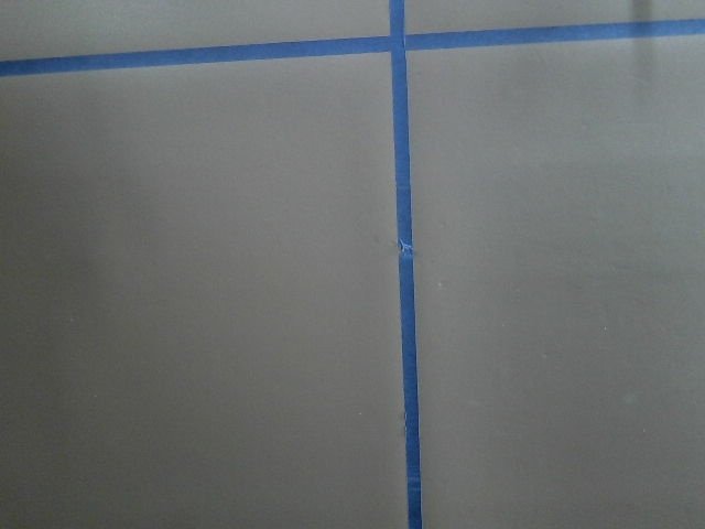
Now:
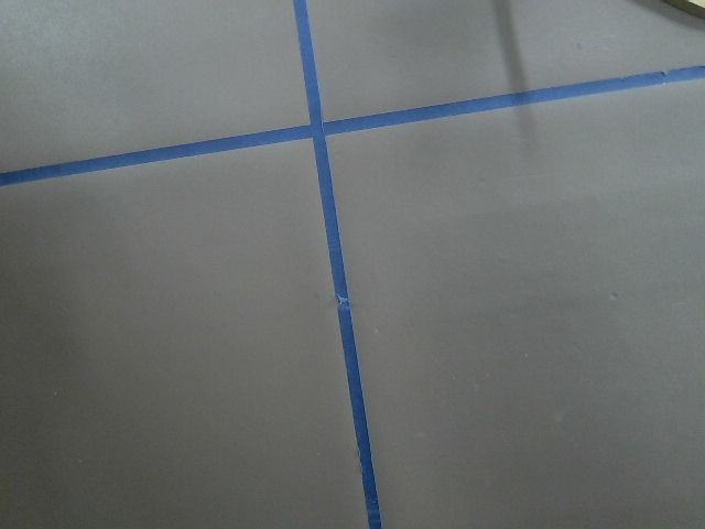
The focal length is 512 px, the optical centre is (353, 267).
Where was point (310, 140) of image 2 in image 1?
[387, 54]
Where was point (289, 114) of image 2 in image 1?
[366, 20]
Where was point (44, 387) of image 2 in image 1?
[59, 312]
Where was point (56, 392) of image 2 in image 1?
[73, 319]
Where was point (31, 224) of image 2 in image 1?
[52, 124]
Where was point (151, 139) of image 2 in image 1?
[199, 35]
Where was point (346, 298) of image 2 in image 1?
[410, 245]
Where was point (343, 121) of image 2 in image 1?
[429, 35]
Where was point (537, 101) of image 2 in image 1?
[660, 35]
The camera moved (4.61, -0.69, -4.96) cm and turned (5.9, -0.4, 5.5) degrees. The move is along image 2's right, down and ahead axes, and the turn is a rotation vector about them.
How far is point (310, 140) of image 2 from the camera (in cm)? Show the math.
Match in image 1: (387, 54)
Lens distortion: small
Corrected for the turn = (387, 54) rotated by (-5.9, 0.4, -5.5) degrees = (372, 111)
Shift in x = 372 - 310 = 62 px
Pixels from centre = 372 - 353 = 19 px
Depth = (focal length × move right - pixels from centre × move ahead) / shift = (512 × 4.61 - 19 × (-4.96)) / 62 = (2360.32 - (-94.24)) / 62 = 2454.56 / 62 = 39.6 cm
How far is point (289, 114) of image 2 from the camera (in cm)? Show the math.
Match in image 1: (366, 20)
Lens distortion: small
Corrected for the turn = (366, 20) rotated by (-5.9, 0.4, -5.5) degrees = (349, 82)
Shift in x = 349 - 289 = 60 px
Pixels from centre = 349 - 353 = -4 px
Depth = (focal length × move right - pixels from centre × move ahead) / shift = (512 × 4.61 - (-4) × (-4.96)) / 60 = (2360.32 - 19.84) / 60 = 2340.48 / 60 = 39.0 cm
